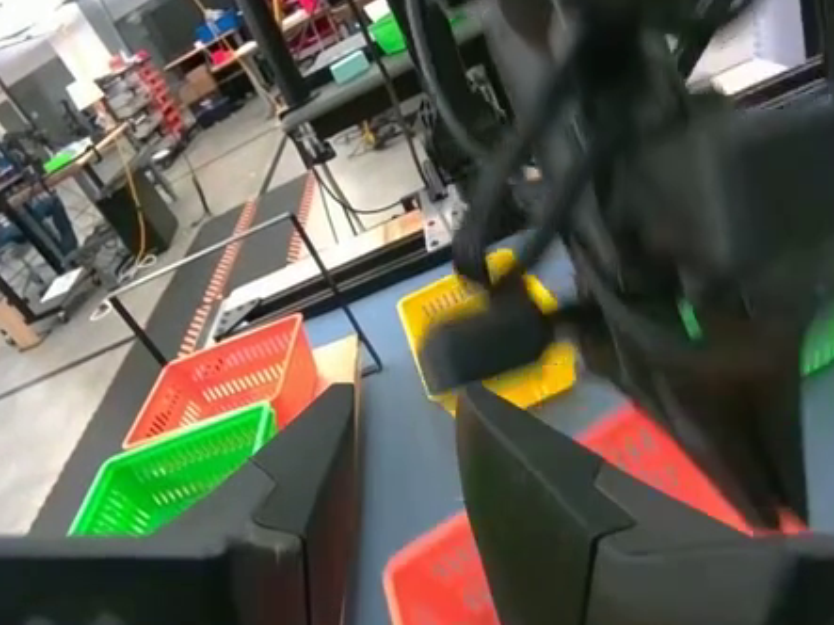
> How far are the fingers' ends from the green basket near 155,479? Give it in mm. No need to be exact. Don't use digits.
four hundred seventeen millimetres
